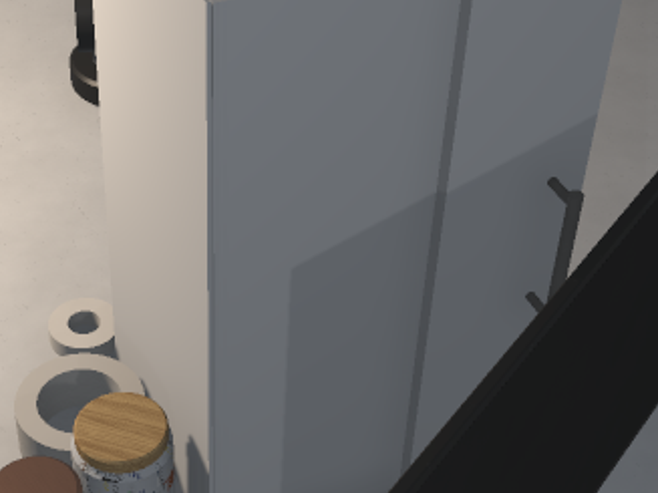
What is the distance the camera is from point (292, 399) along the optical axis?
1105 mm

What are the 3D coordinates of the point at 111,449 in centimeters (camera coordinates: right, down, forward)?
(-17.0, 16.0, 110.3)

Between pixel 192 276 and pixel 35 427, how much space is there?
0.277 m

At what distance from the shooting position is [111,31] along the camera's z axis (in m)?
1.055

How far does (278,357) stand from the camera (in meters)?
1.066

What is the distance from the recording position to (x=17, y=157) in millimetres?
1563

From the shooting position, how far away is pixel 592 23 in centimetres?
97.1

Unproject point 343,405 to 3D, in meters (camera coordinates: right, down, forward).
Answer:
(0.011, 0.127, 1.138)

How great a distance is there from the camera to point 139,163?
1078 millimetres

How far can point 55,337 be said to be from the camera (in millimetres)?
1330

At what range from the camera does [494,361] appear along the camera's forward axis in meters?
1.169

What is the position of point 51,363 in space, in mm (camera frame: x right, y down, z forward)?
(-251, 106, 1265)

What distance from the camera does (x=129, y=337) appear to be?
49.89 inches
